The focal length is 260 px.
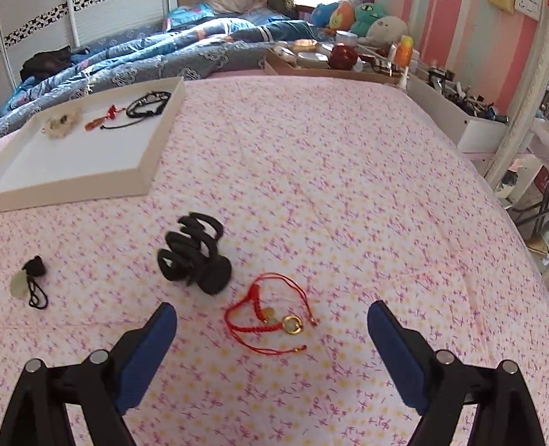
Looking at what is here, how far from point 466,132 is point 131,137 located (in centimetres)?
64.0

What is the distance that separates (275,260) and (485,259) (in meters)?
0.216

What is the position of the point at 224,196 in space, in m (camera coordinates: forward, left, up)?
(0.233, 0.045, 0.024)

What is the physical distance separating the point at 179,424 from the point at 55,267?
0.174 meters

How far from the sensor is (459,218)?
236mm

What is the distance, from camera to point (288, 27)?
2.714ft

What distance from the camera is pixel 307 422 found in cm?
12.2

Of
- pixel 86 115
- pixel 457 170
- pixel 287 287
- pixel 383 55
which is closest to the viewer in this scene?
pixel 287 287

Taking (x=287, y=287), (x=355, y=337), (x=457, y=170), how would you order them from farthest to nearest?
(x=457, y=170) → (x=287, y=287) → (x=355, y=337)

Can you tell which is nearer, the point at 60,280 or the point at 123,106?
the point at 60,280

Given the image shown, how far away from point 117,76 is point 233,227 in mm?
722

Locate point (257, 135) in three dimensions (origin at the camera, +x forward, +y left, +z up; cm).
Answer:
(30.0, 2.0, 10.4)

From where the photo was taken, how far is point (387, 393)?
0.132 metres

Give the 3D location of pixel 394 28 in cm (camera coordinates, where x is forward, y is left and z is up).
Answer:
(70.9, -45.9, 74.3)

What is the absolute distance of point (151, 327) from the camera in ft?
0.276

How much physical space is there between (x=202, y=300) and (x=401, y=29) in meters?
1.099

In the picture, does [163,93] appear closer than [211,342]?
No

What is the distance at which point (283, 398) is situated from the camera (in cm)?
13.2

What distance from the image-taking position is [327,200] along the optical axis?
0.781 feet

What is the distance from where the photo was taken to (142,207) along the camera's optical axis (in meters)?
0.221

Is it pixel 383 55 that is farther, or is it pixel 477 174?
pixel 383 55

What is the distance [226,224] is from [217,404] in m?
0.138

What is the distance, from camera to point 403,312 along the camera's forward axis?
17.0cm
